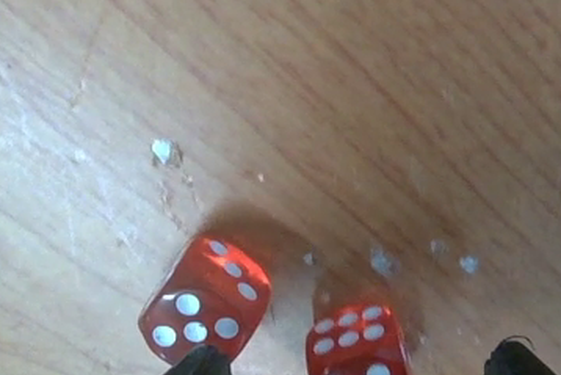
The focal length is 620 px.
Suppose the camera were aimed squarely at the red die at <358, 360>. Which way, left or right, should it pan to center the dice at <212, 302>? left
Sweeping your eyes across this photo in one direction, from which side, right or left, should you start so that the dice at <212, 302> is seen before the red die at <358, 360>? left
